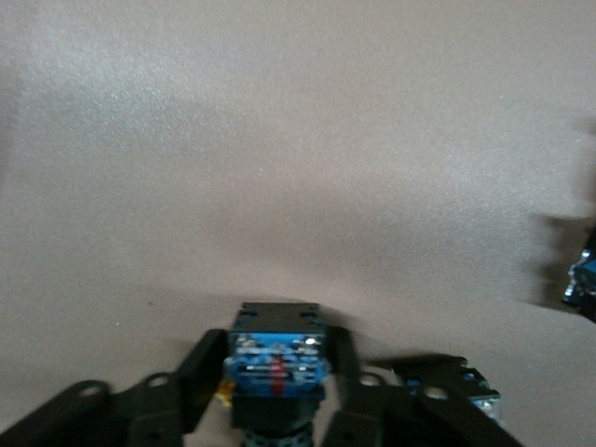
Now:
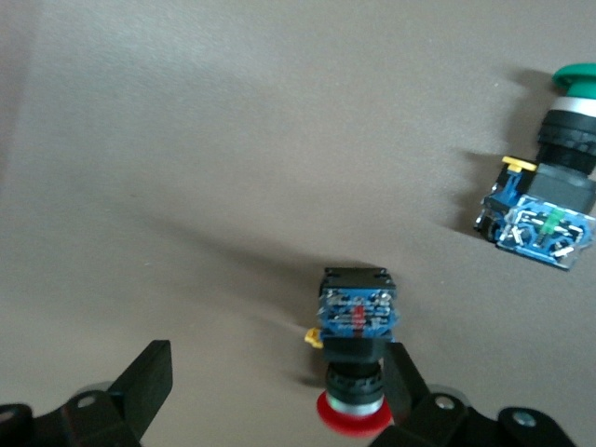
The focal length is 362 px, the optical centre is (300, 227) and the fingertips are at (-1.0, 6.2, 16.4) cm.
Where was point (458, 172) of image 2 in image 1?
[540, 241]
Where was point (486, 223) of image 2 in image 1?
[579, 296]
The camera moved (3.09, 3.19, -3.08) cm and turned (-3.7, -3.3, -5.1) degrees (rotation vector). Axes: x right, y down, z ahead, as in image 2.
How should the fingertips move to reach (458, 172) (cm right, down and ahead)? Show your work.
Match in image 1: (540, 241)
Lens distortion: small
Corrected for the turn = (540, 241) rotated by (3.7, 3.3, 5.1) degrees = (569, 241)
Shift in x = 569 − 458 = 111 px
Pixels from centre = 569 − 300 = 269 px
Depth = (focal length × move right − pixels from centre × move ahead) ÷ shift = (362 × 3.09 − 269 × (-3.08)) ÷ 111 = (1118.58 − (-828.52)) ÷ 111 = 1947.1 ÷ 111 = 17.5 cm
Right of the camera = (x − centre x) × depth ÷ focal length = (458 − 300) × 17.5 ÷ 362 = 7.6 cm
Down from the camera = (y − centre y) × depth ÷ focal length = (172 − 227) × 17.5 ÷ 362 = -2.7 cm
From the fingertips = (right, down, depth) − fingertips = (7.6, -2.7, 17.5) − (-1.0, 6.2, 16.4) = (8.6, -8.9, 1.1) cm
If I closed now, would that point be between the fingertips? no
